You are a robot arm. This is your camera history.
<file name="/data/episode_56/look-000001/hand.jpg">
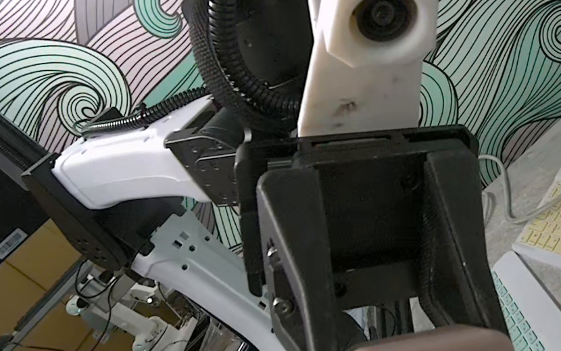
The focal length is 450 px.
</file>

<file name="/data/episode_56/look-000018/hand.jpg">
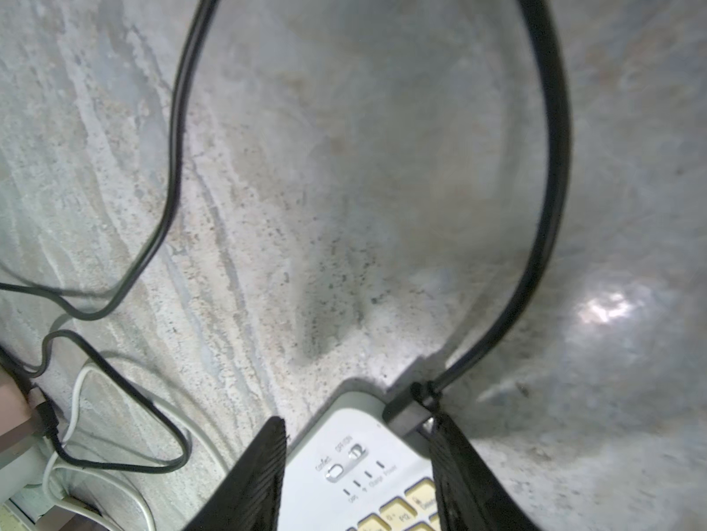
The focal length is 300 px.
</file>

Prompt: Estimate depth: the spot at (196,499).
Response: Depth: 179 mm.

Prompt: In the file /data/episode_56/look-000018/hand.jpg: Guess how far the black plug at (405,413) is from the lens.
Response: Somewhere near 92 mm.

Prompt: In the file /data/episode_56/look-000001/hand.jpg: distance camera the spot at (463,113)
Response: 733 mm or so.

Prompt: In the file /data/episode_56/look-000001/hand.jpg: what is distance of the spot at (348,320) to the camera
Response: Looks like 156 mm.

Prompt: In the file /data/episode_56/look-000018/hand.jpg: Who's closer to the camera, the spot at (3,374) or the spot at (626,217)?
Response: Pretty sure it's the spot at (626,217).

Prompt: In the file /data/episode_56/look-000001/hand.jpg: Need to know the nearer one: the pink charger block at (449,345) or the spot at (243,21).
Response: Should be the pink charger block at (449,345).

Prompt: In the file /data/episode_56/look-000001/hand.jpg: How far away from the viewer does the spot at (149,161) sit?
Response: Around 384 mm.

